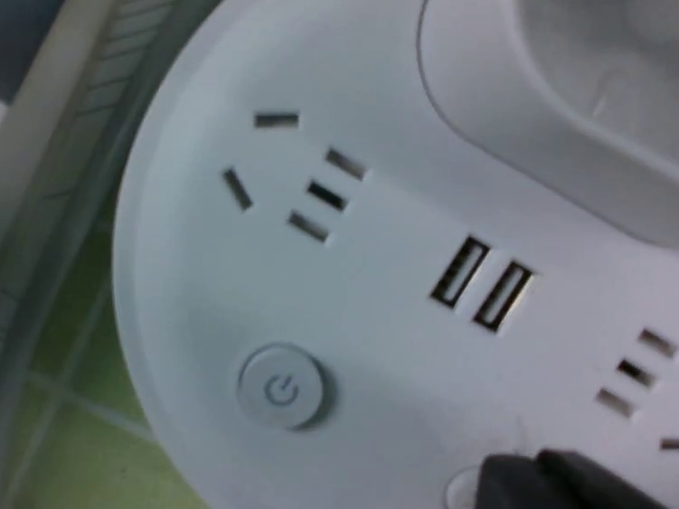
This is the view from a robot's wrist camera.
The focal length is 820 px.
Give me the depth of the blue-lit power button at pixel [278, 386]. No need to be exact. 15 centimeters
